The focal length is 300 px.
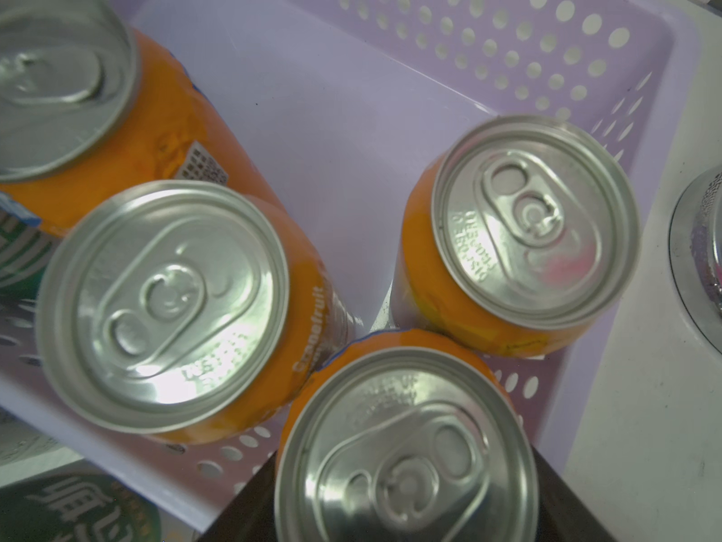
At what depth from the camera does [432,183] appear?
0.079 meters

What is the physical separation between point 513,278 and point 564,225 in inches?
0.73

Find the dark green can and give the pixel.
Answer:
[70,506]

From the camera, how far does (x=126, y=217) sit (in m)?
0.076

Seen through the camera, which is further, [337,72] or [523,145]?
[337,72]

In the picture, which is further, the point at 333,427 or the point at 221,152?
the point at 221,152

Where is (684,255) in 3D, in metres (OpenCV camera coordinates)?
(0.218, -0.010, 0.191)

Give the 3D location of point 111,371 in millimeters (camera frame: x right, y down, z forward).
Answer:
(-56, 21, 71)

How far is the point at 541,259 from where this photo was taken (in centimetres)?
7.4

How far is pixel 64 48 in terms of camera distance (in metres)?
0.080

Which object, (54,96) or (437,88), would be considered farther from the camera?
(437,88)

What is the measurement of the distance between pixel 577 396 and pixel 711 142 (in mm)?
246

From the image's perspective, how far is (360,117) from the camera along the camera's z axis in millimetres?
208

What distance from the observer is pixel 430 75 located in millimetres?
213

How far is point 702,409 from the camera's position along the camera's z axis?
172mm

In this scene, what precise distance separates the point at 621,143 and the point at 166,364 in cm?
20.9

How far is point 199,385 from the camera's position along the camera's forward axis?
0.230 ft

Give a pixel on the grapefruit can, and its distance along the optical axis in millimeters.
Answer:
[172, 310], 73 millimeters
